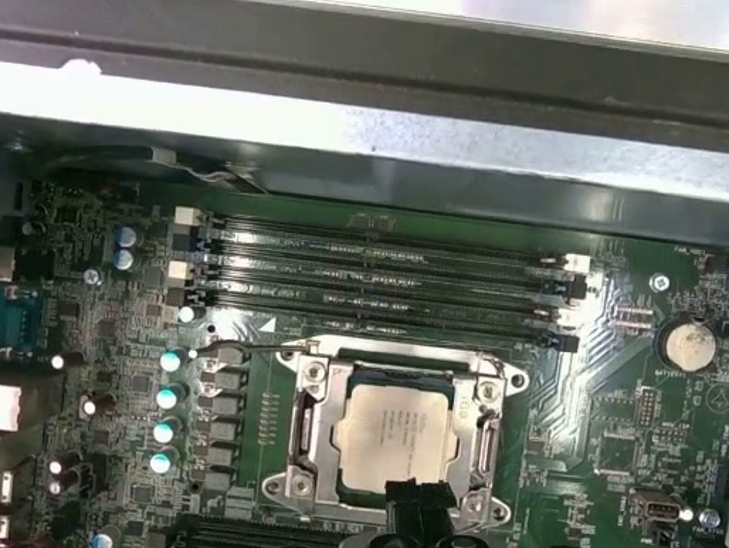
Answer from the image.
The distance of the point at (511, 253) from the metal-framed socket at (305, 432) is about 11.1 centimeters.
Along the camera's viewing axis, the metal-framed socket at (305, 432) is 22.8 centimeters out.
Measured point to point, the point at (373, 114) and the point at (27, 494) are 23.8 centimeters apart.
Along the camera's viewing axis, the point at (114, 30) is 8.0 centimeters out.
